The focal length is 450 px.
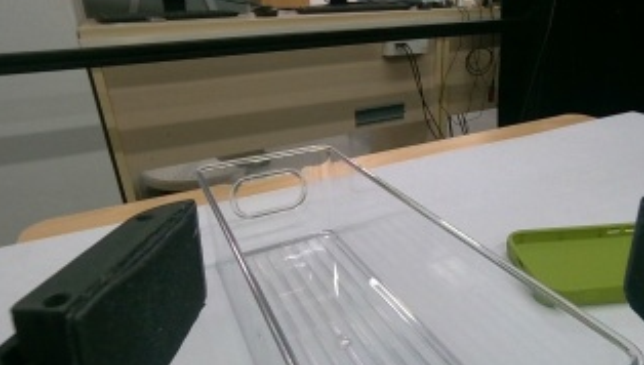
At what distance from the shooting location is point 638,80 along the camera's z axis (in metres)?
1.382

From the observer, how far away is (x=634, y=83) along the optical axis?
1399mm

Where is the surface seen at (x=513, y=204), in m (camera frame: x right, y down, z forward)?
(0.174, 0.020, 0.389)

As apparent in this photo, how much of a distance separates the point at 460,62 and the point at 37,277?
67.70 inches

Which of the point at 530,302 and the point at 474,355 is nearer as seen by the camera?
the point at 530,302

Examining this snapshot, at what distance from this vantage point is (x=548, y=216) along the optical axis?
364mm

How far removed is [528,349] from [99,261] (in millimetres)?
165

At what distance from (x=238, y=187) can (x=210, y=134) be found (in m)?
1.224

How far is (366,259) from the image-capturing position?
1.035 ft

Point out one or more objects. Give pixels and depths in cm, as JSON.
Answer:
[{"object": "tray", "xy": [392, 302], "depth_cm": 27.5}, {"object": "phone case", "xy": [571, 259], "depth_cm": 29.8}]

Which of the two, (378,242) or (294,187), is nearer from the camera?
(378,242)

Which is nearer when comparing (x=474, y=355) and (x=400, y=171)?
(x=474, y=355)

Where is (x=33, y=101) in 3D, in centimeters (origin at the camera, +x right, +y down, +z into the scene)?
(-75.8, -21.4, 125.5)

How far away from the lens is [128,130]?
140.2 cm

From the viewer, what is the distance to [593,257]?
29.7cm

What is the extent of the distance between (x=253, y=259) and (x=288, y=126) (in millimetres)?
1290

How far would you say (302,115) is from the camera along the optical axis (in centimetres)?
160.5

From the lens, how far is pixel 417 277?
0.248 meters
